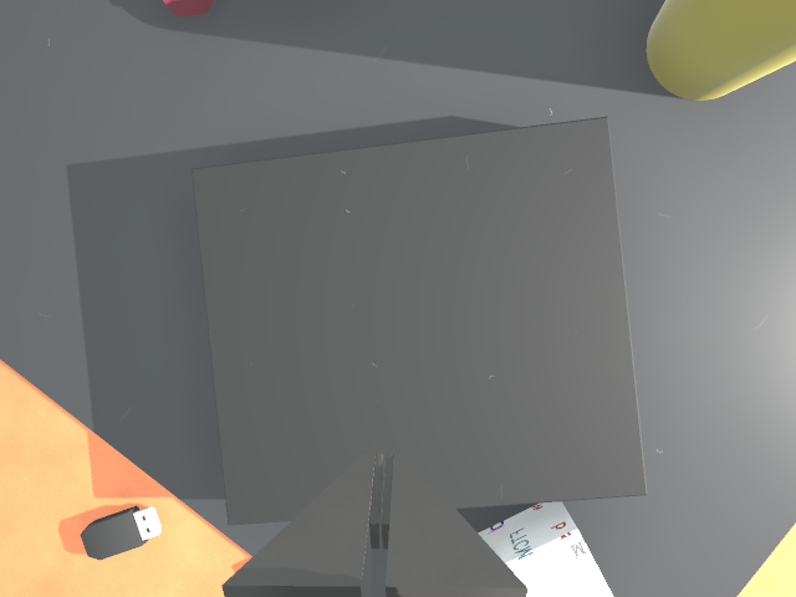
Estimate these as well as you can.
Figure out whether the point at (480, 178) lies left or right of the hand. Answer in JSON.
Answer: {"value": "right"}
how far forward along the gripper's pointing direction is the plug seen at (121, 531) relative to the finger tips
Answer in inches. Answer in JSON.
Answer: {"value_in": 2.4}
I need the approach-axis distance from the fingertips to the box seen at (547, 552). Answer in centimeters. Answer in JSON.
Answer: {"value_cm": 2.9}
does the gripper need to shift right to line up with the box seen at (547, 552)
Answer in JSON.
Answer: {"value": true}
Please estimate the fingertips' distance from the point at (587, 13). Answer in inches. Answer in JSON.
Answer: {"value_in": 8.8}
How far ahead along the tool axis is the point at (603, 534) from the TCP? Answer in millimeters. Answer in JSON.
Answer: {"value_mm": 58}
